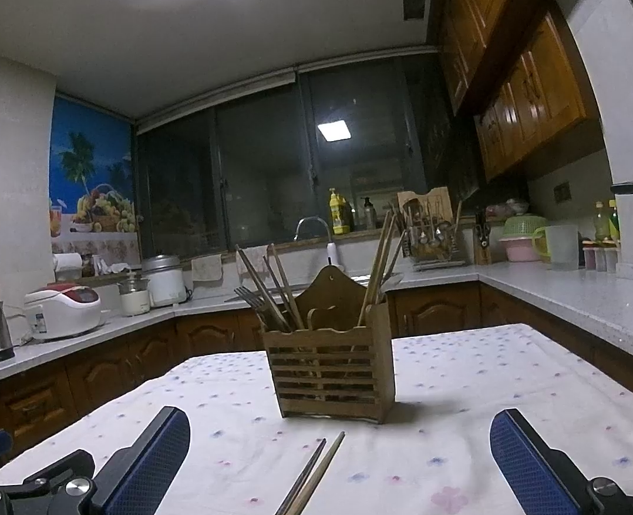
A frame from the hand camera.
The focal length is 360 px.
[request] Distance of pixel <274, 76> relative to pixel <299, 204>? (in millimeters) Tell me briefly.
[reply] The 3D distance between pixel <299, 204> and pixel <274, 76> comes to 939 millimeters.
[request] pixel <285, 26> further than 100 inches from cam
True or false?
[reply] false
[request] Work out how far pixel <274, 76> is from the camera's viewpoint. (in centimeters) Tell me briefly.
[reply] Seen from the camera, pixel <274, 76> lies at a depth of 225.7 centimeters.
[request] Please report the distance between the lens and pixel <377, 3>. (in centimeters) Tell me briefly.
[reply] Along the camera's viewing axis, pixel <377, 3> is 161.5 centimeters out.
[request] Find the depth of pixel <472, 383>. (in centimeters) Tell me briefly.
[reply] The z-distance from the camera to pixel <472, 383> is 42.8 centimeters.
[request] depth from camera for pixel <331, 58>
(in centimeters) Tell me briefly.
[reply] The distance between the lens and pixel <331, 58> is 218.1 centimeters.
